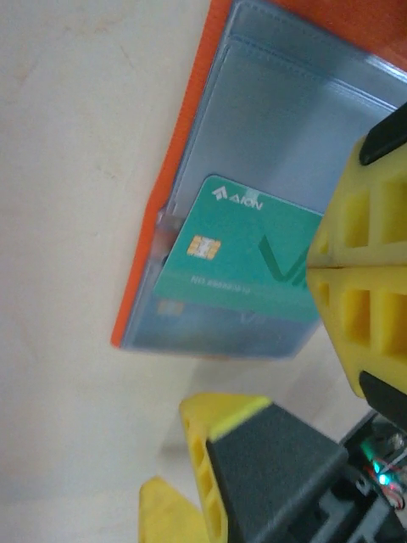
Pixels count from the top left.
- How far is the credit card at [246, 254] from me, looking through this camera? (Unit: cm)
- 13.0 cm.
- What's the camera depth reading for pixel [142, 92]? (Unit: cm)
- 9.7 cm.
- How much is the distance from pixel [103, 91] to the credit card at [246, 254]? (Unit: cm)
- 7.3 cm.
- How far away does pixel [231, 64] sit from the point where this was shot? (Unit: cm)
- 9.1 cm.
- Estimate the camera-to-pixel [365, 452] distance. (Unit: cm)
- 31.1 cm.
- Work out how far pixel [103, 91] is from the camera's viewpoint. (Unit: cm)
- 9.5 cm.
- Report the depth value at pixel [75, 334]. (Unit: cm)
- 15.0 cm.
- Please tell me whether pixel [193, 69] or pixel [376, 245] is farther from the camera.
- Pixel [193, 69].
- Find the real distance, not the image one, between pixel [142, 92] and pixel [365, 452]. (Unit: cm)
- 35.3 cm.
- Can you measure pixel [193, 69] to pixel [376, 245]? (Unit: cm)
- 7.3 cm.
